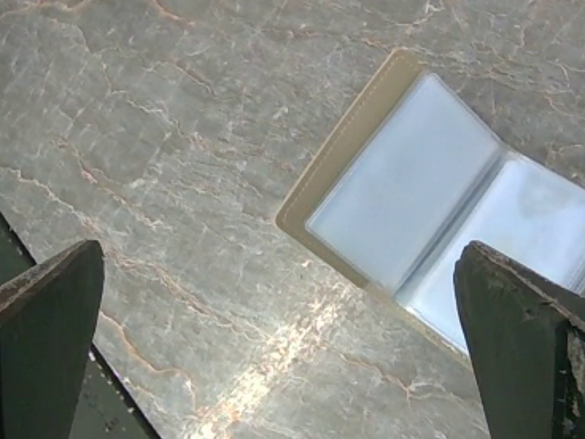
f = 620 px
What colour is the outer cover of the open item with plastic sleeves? Beige or tan
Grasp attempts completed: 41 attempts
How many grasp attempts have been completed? A total of 41 attempts have been completed.
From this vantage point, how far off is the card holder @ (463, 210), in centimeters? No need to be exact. 31 centimetres
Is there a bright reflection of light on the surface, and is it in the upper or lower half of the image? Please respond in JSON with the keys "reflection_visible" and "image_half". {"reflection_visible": true, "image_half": "lower"}
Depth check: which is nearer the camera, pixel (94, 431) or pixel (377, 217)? pixel (377, 217)
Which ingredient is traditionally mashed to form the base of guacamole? Avocado
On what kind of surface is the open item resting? It is resting on a grey, marble-patterned surface with pale and brownish veins.
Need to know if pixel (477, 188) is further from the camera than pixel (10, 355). yes
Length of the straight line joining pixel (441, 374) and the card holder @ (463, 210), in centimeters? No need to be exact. 8 centimetres
